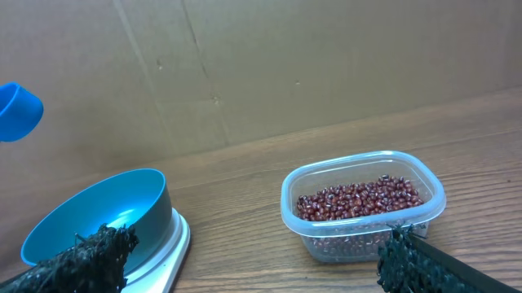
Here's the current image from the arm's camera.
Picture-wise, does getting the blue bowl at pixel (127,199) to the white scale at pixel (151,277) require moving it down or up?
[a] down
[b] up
a
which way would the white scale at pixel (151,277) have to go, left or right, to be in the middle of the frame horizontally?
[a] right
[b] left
a
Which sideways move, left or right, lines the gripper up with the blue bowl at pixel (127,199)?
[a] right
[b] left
b
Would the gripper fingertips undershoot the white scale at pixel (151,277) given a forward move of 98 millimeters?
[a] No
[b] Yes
b
